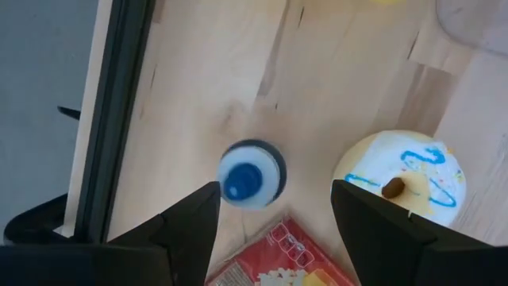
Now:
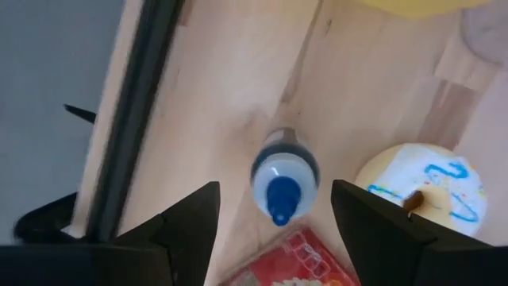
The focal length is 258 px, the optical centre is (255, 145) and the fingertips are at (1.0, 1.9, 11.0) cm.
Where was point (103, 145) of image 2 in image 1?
[87, 146]
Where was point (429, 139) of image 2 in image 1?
[408, 124]
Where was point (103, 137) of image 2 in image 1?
[86, 138]
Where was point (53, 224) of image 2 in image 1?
[43, 224]
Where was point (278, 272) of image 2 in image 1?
[263, 263]
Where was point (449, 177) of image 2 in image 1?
[426, 163]
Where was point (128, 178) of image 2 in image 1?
[115, 177]
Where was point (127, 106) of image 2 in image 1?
[106, 106]
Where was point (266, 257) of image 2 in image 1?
[251, 249]
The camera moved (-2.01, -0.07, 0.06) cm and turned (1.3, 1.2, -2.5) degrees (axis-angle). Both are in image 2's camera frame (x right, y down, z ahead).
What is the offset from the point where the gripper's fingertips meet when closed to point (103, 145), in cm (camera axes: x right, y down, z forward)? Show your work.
Match in image 1: (87, 146)
Lens distortion: small
With the camera's turn undone = (87, 146) rotated by (-1.3, -1.2, 2.5) degrees = (79, 144)
Disparity in x = 79 - 103 = -24 px
Pixels from centre = 79 - 255 = -176 px
Depth = (focal length * move right - pixels from centre * move ahead) / disparity = (258 * (-2.01) - (-176) * 0.06) / (-24) = (-518.58 - (-10.56)) / (-24) = -508.02 / (-24) = 21.2 cm
Right of the camera = (x - centre x) * depth / focal length = (103 - 255) * 21.2 / 258 = -12.5 cm
Down from the camera = (y - centre y) * depth / focal length = (145 - 145) * 21.2 / 258 = 0.0 cm
Offset = (right, down, depth) - fingertips = (-12.5, 0.0, 21.2) - (1.0, 1.9, 11.0) = (-13.5, -1.9, 10.2) cm
Between the fingers? no
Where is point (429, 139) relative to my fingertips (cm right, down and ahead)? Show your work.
Match in image 1: (408, 124)
Lens distortion: small
With the camera's turn undone = (408, 124) rotated by (-1.3, -1.2, 2.5) degrees = (401, 137)
Disparity in x = 401 - 429 = -28 px
Pixels from centre = 401 - 255 = 146 px
Depth = (focal length * move right - pixels from centre * move ahead) / disparity = (258 * (-2.01) - 146 * 0.06) / (-28) = (-518.58 - 8.76) / (-28) = -527.34 / (-28) = 18.8 cm
Right of the camera ~ 12.8 cm
Down from the camera ~ -0.5 cm
Offset = (right, down, depth) - fingertips = (12.8, -0.5, 18.8) - (1.0, 1.9, 11.0) = (11.8, -2.4, 7.8) cm
Between the fingers? no
